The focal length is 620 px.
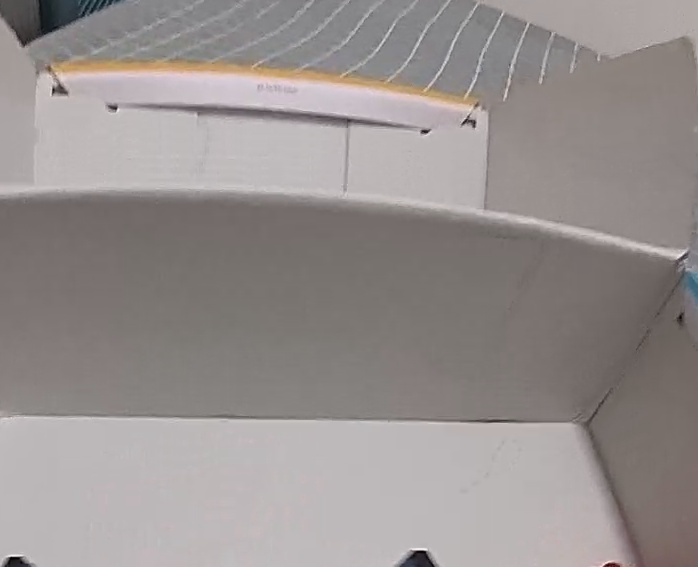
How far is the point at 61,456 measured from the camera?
0.790 feet

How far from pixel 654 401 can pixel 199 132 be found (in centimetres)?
33.7

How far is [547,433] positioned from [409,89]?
0.940 ft

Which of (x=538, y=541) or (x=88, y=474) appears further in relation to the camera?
(x=538, y=541)

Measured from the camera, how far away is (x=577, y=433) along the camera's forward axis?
32.8cm

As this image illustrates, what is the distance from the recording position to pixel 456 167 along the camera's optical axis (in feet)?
1.577

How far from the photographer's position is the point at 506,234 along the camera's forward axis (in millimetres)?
244

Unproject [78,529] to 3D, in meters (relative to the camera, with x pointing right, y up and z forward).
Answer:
(-0.108, -0.098, 0.216)

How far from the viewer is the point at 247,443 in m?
0.271

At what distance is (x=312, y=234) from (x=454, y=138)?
0.289 m

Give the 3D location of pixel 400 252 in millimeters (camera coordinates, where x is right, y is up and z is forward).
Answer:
(20, 12, 240)

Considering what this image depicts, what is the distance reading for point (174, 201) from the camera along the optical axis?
207 millimetres

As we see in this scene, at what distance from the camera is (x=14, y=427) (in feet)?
0.806

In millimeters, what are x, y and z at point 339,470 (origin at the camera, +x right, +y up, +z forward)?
(-3, -85, 272)

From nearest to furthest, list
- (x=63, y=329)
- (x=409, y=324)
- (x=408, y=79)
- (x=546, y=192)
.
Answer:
1. (x=63, y=329)
2. (x=409, y=324)
3. (x=546, y=192)
4. (x=408, y=79)

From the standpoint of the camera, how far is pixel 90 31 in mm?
788

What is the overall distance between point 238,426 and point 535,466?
0.155 m

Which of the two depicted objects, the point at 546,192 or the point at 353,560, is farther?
the point at 546,192

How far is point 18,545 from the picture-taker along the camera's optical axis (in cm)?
20.2

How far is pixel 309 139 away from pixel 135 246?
25.6 centimetres

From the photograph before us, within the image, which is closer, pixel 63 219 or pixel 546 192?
pixel 63 219

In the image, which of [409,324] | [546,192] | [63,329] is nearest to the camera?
[63,329]

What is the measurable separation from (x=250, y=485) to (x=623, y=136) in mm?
279
